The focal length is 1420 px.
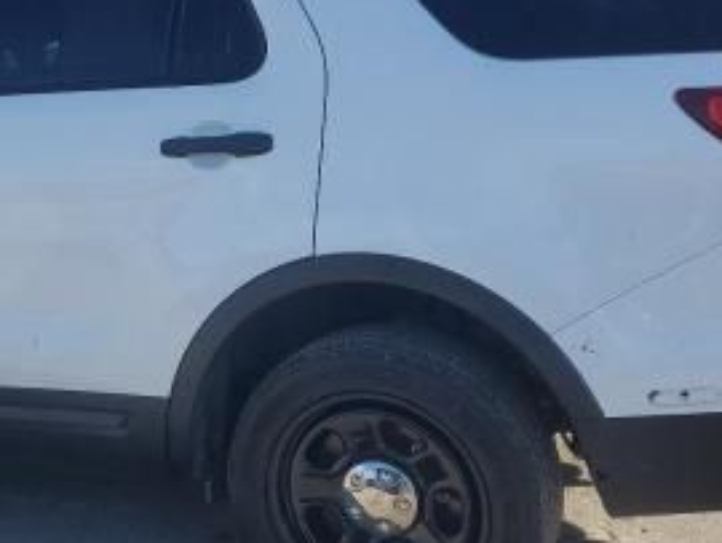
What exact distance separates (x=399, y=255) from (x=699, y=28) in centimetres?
83

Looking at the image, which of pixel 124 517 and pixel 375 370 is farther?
pixel 124 517

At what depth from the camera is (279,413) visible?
3565 mm

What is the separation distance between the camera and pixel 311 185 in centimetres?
346

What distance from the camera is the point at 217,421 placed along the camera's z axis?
3.78 meters

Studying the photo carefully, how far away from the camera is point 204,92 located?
11.7ft

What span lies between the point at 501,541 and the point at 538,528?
9 cm

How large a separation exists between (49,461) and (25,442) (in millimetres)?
89

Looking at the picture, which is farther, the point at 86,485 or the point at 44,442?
the point at 86,485

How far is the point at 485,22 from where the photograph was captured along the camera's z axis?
3.41 metres

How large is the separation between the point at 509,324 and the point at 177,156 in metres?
0.92

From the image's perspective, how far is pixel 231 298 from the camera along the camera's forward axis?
356cm

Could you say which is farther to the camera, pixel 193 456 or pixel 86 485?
pixel 86 485

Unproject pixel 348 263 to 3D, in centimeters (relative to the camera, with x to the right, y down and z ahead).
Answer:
(-3, -2, 345)

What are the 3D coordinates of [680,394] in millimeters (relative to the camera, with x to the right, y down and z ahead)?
(709, 277, 3308)

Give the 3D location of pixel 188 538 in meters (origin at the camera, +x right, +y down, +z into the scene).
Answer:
(-0.53, 0.83, 4.38)

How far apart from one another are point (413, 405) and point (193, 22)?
112 cm

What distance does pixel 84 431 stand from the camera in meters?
3.80

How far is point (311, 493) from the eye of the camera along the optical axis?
362cm

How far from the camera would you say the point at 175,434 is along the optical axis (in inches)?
147

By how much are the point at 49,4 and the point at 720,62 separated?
1.76 meters
